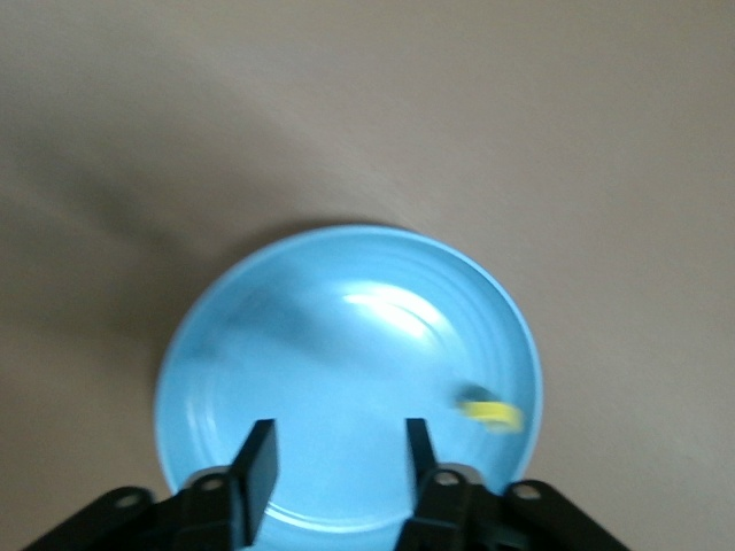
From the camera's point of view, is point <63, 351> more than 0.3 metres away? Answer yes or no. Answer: no
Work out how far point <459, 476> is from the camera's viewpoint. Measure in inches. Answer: 4.5 inches
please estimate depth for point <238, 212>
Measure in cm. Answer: 22.1 centimetres
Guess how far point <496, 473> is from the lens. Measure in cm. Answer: 25.4 centimetres
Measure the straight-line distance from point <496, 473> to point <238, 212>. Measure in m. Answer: 0.203 metres
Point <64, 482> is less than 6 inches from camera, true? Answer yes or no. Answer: no
